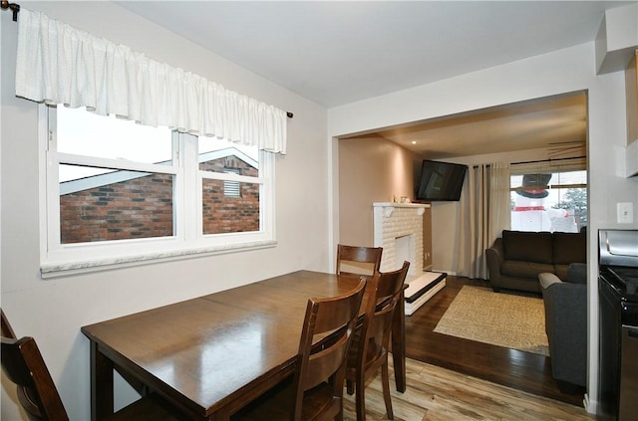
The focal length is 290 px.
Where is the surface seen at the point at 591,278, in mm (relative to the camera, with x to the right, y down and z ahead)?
(1794, 446, 1913)

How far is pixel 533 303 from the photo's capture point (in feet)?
13.4

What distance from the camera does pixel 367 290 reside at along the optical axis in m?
2.01

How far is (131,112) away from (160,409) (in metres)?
1.45

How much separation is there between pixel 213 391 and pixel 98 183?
1317 millimetres

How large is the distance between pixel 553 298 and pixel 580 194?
12.8ft

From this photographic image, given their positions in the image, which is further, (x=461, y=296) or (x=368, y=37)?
(x=461, y=296)

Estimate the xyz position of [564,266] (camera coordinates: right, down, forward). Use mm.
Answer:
(3824, 869, 4523)

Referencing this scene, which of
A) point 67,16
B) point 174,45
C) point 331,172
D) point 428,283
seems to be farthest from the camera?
point 428,283

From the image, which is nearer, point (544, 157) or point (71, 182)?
point (71, 182)

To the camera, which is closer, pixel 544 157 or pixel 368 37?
pixel 368 37

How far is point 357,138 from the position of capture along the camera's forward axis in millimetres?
3777

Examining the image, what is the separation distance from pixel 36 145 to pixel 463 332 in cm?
371

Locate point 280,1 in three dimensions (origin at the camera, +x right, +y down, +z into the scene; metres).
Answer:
(-0.21, -1.13, 1.56)

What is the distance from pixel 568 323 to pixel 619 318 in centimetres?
85

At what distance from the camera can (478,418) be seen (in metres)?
1.82

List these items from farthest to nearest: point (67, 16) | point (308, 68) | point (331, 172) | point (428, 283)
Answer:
point (428, 283)
point (331, 172)
point (308, 68)
point (67, 16)

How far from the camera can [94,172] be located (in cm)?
156

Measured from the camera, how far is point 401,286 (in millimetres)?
1710

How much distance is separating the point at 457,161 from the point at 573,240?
234 cm

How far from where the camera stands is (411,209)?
4.77 m

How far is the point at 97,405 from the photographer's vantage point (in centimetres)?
137

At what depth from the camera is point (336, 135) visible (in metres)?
3.16
